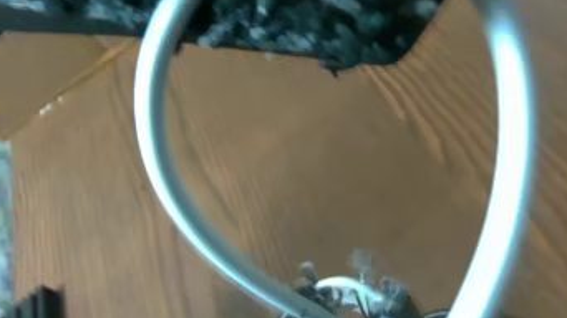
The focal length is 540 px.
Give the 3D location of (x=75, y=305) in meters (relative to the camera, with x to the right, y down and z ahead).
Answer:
(-0.206, 0.147, 0.566)

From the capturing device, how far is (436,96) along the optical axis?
47.8 centimetres

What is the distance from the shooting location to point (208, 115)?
2.083 feet

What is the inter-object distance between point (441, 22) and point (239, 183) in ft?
0.854

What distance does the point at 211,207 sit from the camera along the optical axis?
1.789 feet

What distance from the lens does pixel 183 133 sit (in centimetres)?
63.8

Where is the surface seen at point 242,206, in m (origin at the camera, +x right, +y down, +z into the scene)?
(-0.037, 0.045, 0.525)

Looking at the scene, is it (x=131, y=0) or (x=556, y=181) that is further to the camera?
(x=556, y=181)

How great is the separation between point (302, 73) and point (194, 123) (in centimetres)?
14.2

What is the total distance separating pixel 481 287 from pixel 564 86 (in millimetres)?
416

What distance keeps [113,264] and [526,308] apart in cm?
40.3

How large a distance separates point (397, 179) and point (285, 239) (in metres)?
0.110

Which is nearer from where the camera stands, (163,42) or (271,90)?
(163,42)

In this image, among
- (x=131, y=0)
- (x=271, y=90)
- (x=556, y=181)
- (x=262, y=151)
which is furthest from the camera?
(x=271, y=90)

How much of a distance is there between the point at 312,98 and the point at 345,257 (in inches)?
7.54

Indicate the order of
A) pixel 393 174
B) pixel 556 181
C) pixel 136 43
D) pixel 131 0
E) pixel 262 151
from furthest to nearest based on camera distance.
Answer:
pixel 136 43
pixel 262 151
pixel 393 174
pixel 556 181
pixel 131 0

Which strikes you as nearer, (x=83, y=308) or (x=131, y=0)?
(x=131, y=0)

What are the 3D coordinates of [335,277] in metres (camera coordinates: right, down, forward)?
(0.043, 0.094, 0.430)

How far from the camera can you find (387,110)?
49.9cm

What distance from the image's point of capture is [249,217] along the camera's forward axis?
512 mm

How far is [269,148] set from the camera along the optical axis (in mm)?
552

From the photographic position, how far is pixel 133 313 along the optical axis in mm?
518

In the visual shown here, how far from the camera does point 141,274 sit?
0.543m
